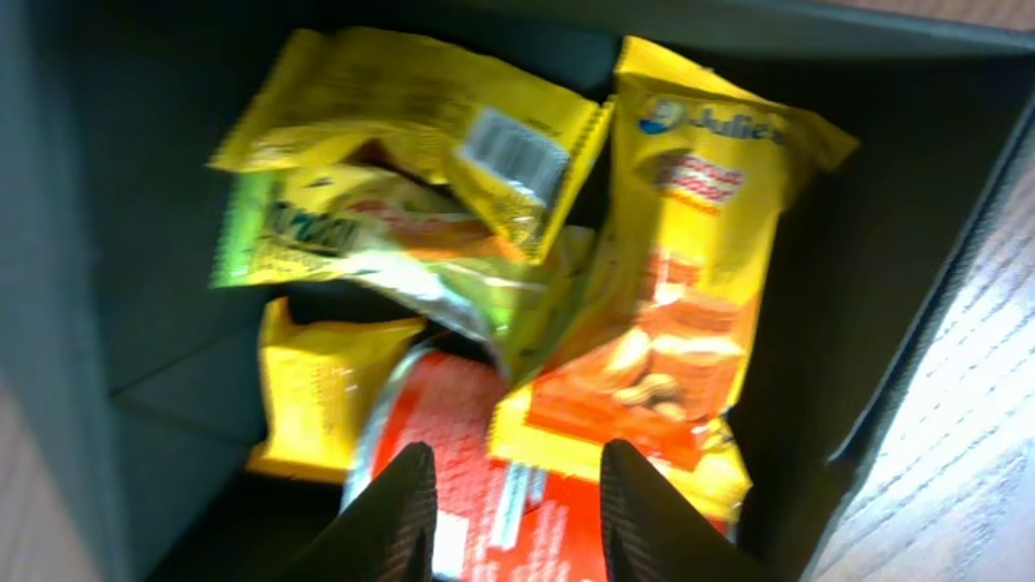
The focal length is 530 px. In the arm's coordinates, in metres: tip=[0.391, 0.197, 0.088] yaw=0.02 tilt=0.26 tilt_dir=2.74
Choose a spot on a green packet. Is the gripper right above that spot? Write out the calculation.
Green packet: pixel (340, 220)
Going straight down, the gripper lands at: (555, 367)
Gap right in the picture ≈ -0.067 m
Gap up in the picture ≈ 0.032 m
Picture right, in the arm's axes = (cos(yaw), sin(yaw)) = (cos(0.02), sin(0.02)) = (1.000, 0.020)
Picture up, in the arm's axes = (-sin(yaw), cos(yaw)) = (-0.020, 1.000)
Move = gap right × picture right + gap up × picture up = -0.067 × (1.000, 0.020) + 0.032 × (-0.020, 1.000) = (-0.068, 0.031) m
New position = tip + move = (0.391, 0.197) + (-0.068, 0.031) = (0.323, 0.228) m
Length of the move = √((-0.068)² + 0.031²) = 0.075 m
Lined up (within 0.02 m)? 0.075 ≥ 0.02, so no
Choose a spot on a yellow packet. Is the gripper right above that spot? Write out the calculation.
Yellow packet: pixel (329, 358)
Going straight down, the gripper lands at: (555, 367)
Gap right in the picture ≈ -0.080 m
Gap up in the picture ≈ -0.017 m
Picture right, in the arm's axes = (cos(yaw), sin(yaw)) = (cos(0.02), sin(0.02)) = (1.000, 0.020)
Picture up, in the arm's axes = (-sin(yaw), cos(yaw)) = (-0.020, 1.000)
Move = gap right × picture right + gap up × picture up = -0.080 × (1.000, 0.020) + (-0.017) × (-0.020, 1.000) = (-0.080, -0.019) m
New position = tip + move = (0.391, 0.197) + (-0.080, -0.019) = (0.311, 0.178) m
Length of the move = √((-0.080)² + (-0.019)²) = 0.082 m
Lined up (within 0.02 m)? 0.082 ≥ 0.02, so no
